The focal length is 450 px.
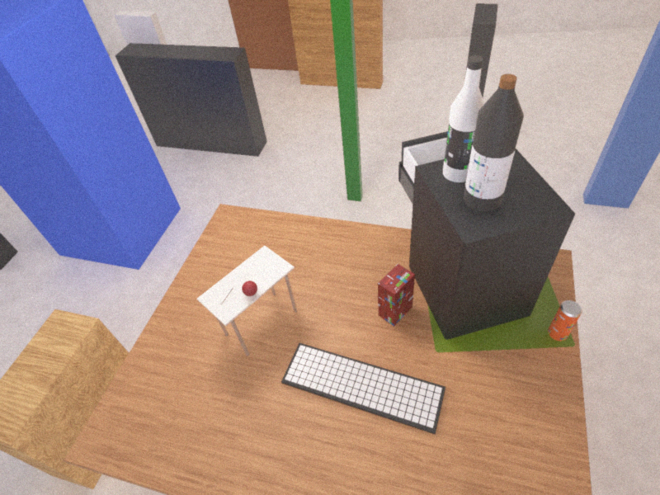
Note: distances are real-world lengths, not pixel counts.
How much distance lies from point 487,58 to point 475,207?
1464 mm

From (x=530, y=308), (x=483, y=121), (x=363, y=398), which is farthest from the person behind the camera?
(x=530, y=308)

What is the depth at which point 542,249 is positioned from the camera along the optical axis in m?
1.099

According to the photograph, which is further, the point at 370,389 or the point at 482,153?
the point at 370,389

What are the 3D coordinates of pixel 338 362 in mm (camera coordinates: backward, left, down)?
(-1289, -25, 328)

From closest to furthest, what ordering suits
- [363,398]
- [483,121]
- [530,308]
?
[483,121] → [363,398] → [530,308]

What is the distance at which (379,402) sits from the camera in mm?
1201

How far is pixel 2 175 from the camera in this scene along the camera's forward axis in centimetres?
213.5

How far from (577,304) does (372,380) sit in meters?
0.583

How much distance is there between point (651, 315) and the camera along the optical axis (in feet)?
6.624

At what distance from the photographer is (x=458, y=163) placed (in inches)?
43.04

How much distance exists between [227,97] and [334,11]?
108.4 cm

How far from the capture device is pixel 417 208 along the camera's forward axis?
126.7 cm

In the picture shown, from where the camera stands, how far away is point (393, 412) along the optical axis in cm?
118.0

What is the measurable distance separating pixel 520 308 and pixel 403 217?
1315 mm

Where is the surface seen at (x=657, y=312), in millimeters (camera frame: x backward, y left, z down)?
(-2027, -1466, 290)

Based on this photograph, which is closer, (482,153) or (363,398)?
(482,153)

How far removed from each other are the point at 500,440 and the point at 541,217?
0.561m

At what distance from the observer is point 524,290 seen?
4.019 feet

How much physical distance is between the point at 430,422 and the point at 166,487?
68.1 cm

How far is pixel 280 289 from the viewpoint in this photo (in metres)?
1.499

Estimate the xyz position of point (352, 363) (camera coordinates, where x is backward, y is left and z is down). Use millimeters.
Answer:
(-1281, -64, 328)

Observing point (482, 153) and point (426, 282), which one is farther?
point (426, 282)
